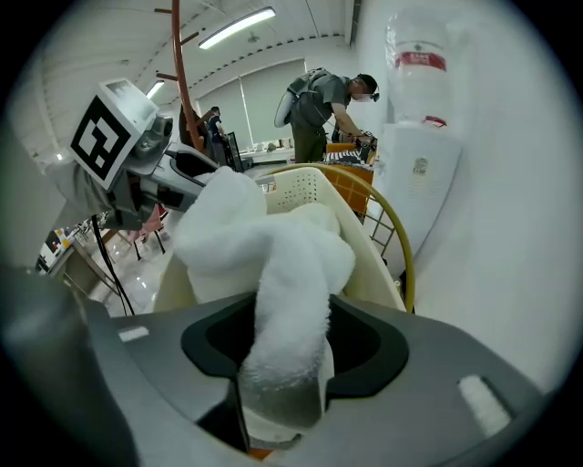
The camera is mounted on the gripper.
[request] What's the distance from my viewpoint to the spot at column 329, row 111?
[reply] About 105.3cm
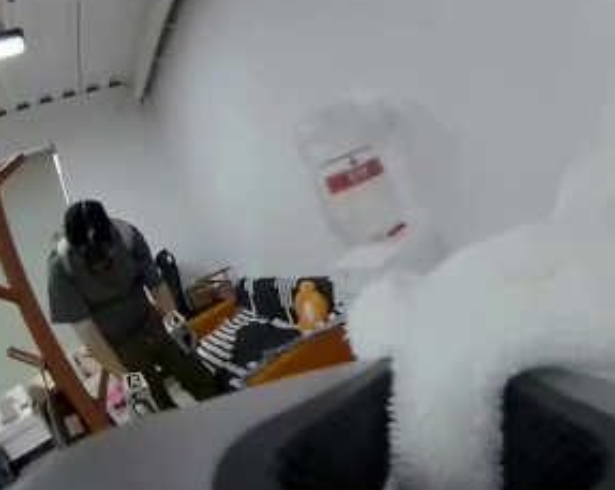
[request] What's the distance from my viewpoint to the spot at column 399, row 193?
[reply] About 106.9cm
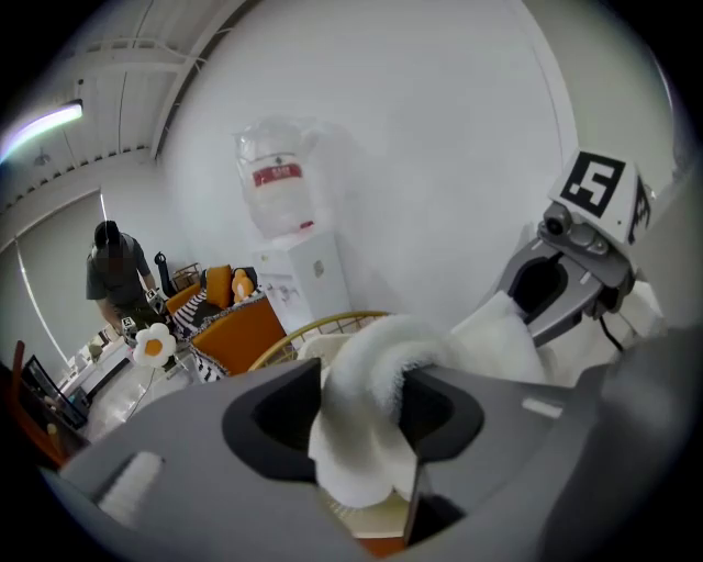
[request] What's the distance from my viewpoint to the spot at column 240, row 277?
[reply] About 116.3cm
